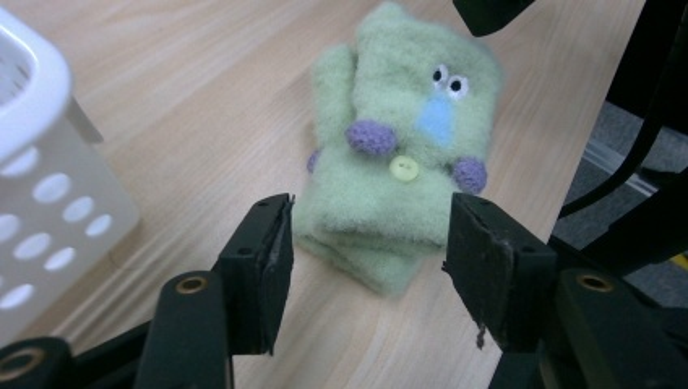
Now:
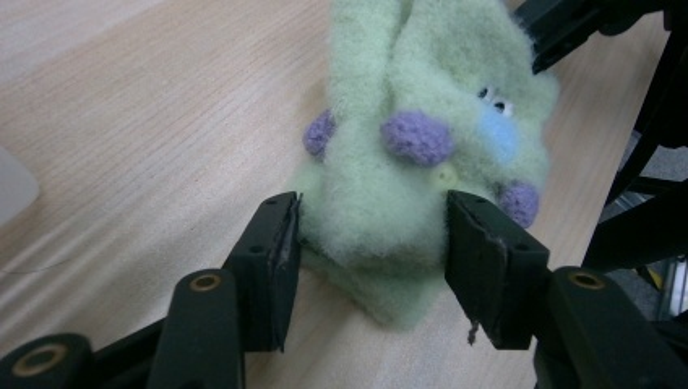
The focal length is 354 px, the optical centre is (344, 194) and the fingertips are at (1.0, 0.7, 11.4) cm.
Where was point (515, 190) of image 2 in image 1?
[459, 164]
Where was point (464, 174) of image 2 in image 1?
[423, 161]
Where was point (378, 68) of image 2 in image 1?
[341, 109]
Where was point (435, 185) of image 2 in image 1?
[396, 173]
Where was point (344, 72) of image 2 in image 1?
[321, 117]
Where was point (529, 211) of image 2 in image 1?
[474, 176]
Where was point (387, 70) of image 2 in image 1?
[350, 100]
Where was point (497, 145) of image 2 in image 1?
[434, 135]
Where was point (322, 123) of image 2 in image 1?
[318, 153]
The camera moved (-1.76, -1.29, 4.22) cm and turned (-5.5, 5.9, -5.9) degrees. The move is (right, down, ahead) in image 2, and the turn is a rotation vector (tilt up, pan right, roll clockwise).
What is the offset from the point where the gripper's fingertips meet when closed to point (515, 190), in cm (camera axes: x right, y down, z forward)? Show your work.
In image 1: (459, 164)
Lens distortion: small
Without the rotation = (459, 164) rotated by (5.5, -5.9, 5.9) degrees = (425, 141)
Disparity in x = 425 − 515 = -90 px
Pixels from centre = 425 − 344 = 81 px
Depth = (focal length × move right − pixels from centre × move ahead) ÷ disparity = (354 × (-1.76) − 81 × 4.22) ÷ (-90) = (-623.04 − 341.82) ÷ (-90) = -964.86 ÷ (-90) = 10.7 cm
Right of the camera = (x − centre x) × depth ÷ focal length = (515 − 344) × 10.7 ÷ 354 = 5.2 cm
Down from the camera = (y − centre y) × depth ÷ focal length = (190 − 194) × 10.7 ÷ 354 = -0.1 cm
From the fingertips = (right, down, depth) − fingertips = (5.2, -0.1, 10.7) − (1.0, 0.7, 11.4) = (4.2, -0.8, -0.7) cm
Between the fingers? maybe
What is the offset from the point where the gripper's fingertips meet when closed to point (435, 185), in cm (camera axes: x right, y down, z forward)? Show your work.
In image 1: (396, 173)
Lens distortion: small
Without the rotation = (396, 173) rotated by (5.5, -5.9, 5.9) degrees = (363, 143)
Disparity in x = 363 − 435 = -72 px
Pixels from centre = 363 − 344 = 19 px
Depth = (focal length × move right − pixels from centre × move ahead) ÷ disparity = (354 × (-1.76) − 19 × 4.22) ÷ (-72) = (-623.04 − 80.18) ÷ (-72) = -703.22 ÷ (-72) = 9.8 cm
Right of the camera = (x − centre x) × depth ÷ focal length = (435 − 344) × 9.8 ÷ 354 = 2.5 cm
Down from the camera = (y − centre y) × depth ÷ focal length = (185 − 194) × 9.8 ÷ 354 = -0.2 cm
From the fingertips = (right, down, depth) − fingertips = (2.5, -0.2, 9.8) − (1.0, 0.7, 11.4) = (1.5, -0.9, -1.6) cm
Between the fingers? maybe
